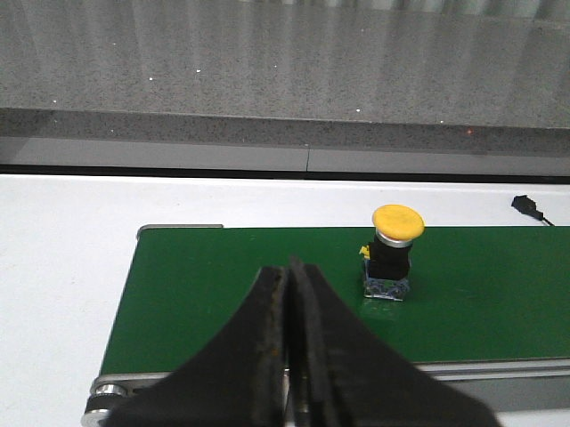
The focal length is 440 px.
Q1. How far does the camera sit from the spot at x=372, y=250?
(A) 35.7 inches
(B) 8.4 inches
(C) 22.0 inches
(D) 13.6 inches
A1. (D)

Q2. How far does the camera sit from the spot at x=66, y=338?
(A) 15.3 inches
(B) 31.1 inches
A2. (A)

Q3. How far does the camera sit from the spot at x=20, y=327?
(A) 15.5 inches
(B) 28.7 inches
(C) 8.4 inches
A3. (A)

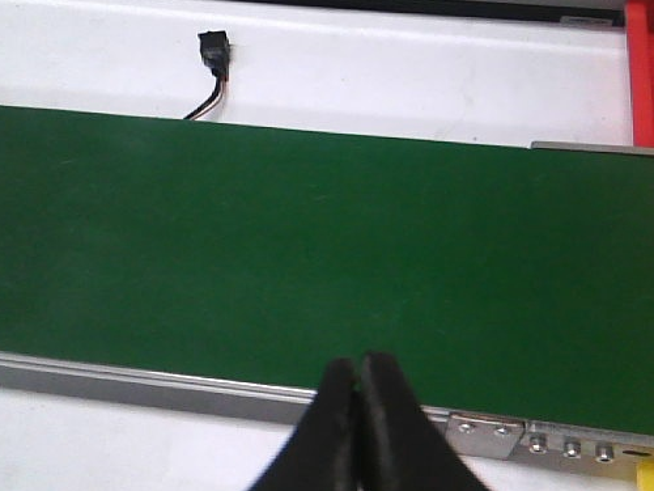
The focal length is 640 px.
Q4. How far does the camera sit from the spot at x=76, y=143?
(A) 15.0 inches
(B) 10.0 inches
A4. (A)

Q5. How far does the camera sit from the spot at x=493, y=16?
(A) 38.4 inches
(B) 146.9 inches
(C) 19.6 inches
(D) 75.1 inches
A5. (C)

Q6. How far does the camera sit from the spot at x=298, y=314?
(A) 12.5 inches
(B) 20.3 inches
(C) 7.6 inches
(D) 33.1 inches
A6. (A)

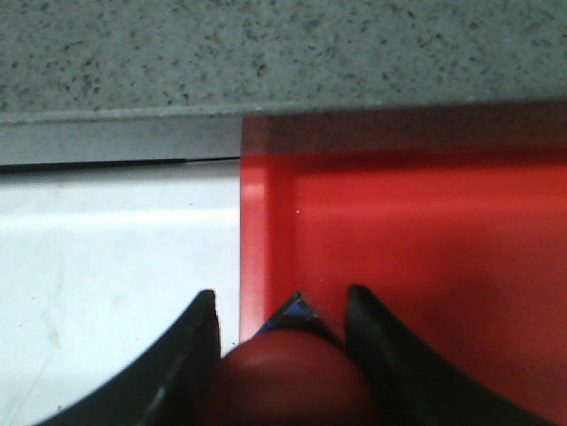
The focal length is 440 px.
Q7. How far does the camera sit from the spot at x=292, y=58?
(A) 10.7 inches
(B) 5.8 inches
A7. (B)

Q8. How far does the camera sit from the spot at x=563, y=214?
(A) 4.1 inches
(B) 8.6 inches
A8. (B)

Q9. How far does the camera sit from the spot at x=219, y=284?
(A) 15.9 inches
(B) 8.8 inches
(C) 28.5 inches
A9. (B)

